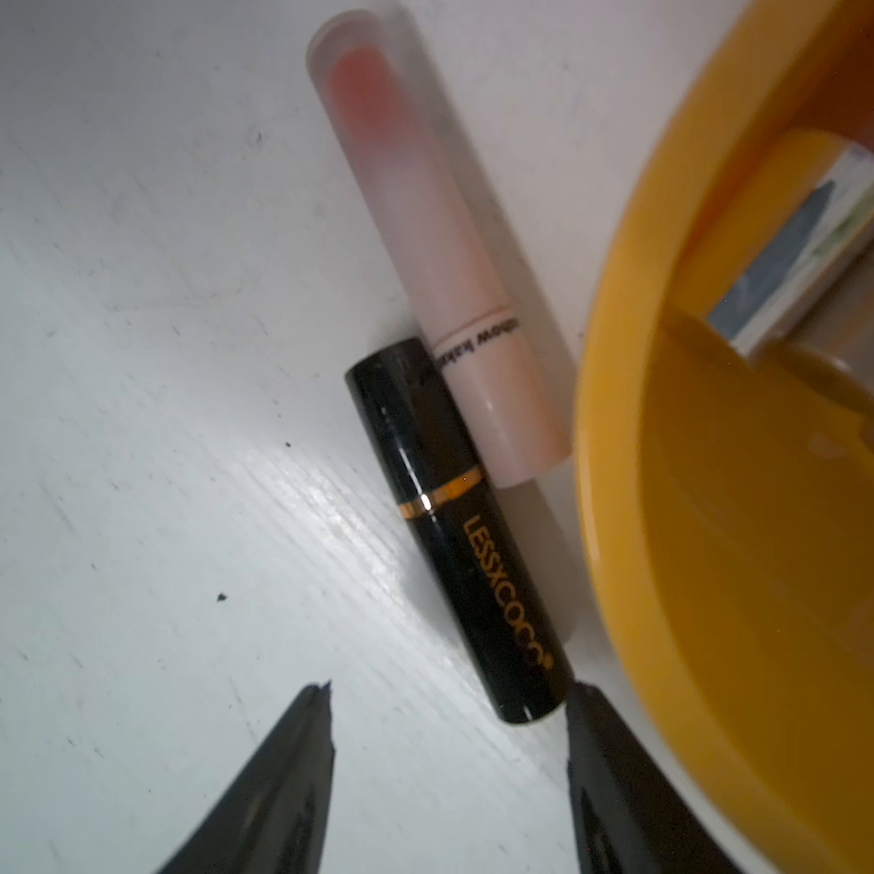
Operator: I need to point straight at the pink translucent tube at <477, 344>. How much left/right, how much up/down? In centimetres, please. Number only. Count right and down as positive.
Robot: (0.6, -5.9)
Operator: Sideways and up-down adjustment to point the claw at the black lipstick at <424, 447>? In centimetres, please. Number only. Use signs: + is right and down.
Robot: (-0.4, -4.1)
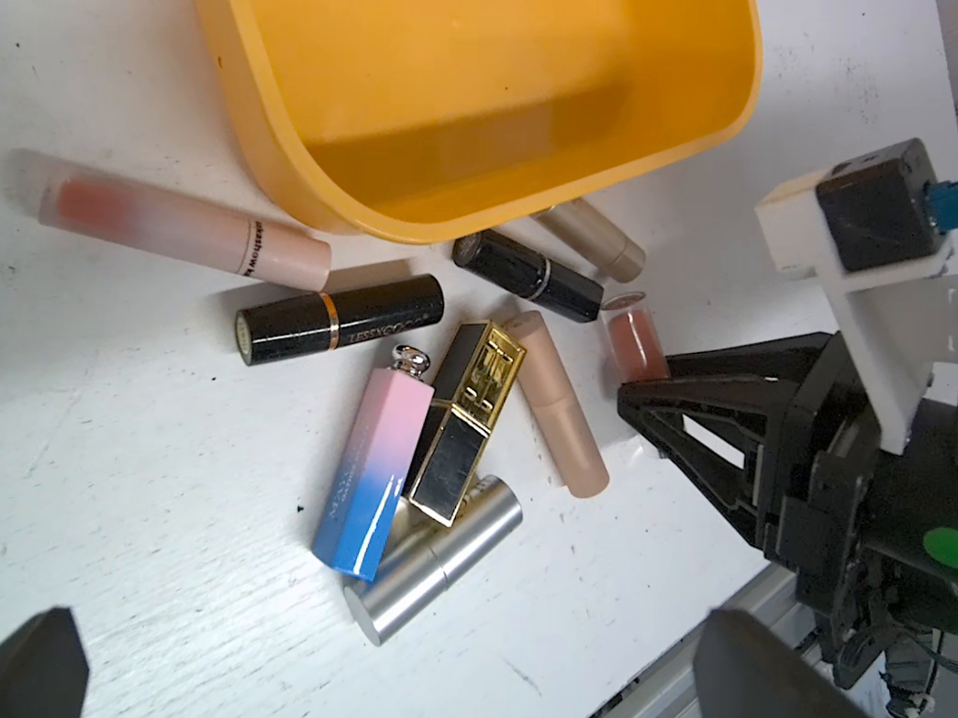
Operator: I need to point straight at the pink gloss tube at <122, 212>. How much left/right, how much up/down? In centimetres, please. Number only. Positive means right and down.
Robot: (-8.8, -2.3)
